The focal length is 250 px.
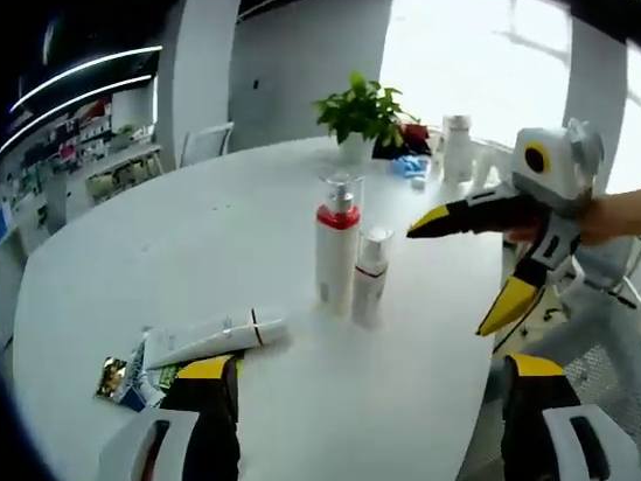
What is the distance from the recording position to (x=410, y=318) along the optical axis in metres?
0.292

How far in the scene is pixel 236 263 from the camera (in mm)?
386

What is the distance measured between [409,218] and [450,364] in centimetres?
37.3

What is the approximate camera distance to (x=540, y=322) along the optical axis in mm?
1014

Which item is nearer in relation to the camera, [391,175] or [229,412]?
[229,412]

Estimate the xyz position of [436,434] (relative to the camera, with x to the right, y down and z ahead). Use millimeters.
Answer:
(99, 182, 158)

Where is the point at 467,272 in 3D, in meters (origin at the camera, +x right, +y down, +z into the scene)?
(0.252, 0.054, 0.370)

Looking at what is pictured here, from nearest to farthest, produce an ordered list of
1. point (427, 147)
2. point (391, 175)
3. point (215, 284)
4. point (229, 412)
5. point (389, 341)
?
1. point (229, 412)
2. point (389, 341)
3. point (215, 284)
4. point (391, 175)
5. point (427, 147)

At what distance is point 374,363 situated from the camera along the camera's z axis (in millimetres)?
237

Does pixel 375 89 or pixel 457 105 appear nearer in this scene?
pixel 375 89

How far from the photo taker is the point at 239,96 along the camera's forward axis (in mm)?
2826

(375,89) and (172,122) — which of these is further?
(172,122)

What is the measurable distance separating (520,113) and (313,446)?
7.925 ft

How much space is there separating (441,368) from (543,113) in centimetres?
231.3

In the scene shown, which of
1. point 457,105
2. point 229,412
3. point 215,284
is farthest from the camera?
point 457,105

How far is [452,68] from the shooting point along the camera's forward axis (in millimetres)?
1567

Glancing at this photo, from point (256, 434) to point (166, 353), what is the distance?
0.134 m

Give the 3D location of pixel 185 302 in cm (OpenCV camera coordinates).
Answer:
(-19.6, 8.3, 30.6)

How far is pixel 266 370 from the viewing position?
0.756 ft

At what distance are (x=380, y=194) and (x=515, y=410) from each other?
0.648 m

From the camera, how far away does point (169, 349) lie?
0.222m

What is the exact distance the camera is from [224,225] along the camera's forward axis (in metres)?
0.492

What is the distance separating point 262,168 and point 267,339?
73.5 centimetres
